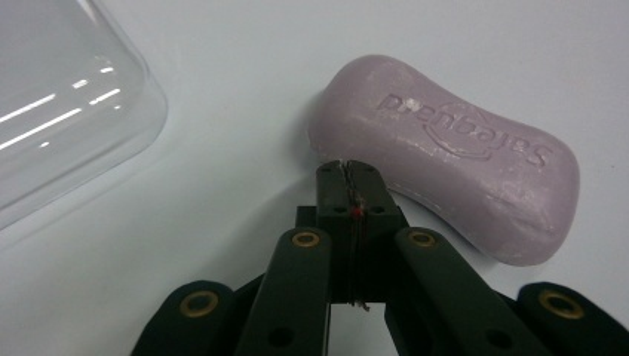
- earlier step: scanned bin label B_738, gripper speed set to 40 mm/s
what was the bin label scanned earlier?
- the bin label scanned earlier was B_738.
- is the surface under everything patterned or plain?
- it's plain, just a smooth pale surface with no pattern.
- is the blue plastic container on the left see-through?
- it is see-through, but it's clear and colourless rather than blue.
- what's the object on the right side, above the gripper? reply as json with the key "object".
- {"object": "bar of soap"}
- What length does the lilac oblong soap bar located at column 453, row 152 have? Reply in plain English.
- Based on the photo, the length of the lilac oblong soap bar located at column 453, row 152 is estimated at 91 mm.
